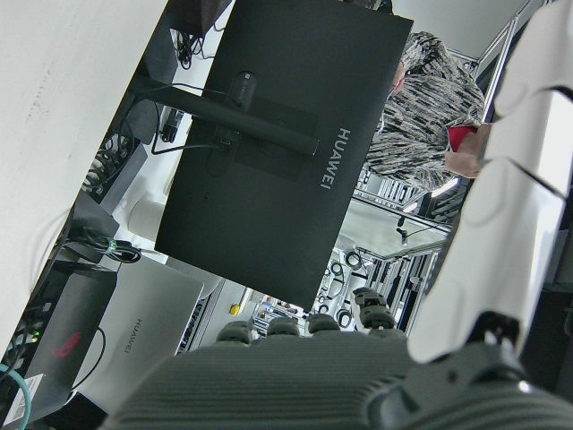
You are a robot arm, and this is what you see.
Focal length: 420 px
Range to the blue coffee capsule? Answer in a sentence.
I can't find the blue coffee capsule in this picture.
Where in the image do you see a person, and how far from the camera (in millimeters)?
(430, 99), 1383 millimetres
